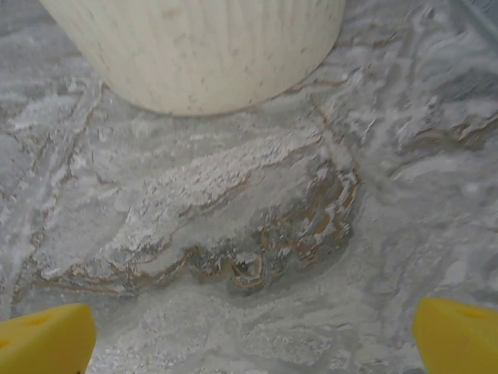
Question: how far r the fingers from the milky white plastic container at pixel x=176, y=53
Answer: 151 mm

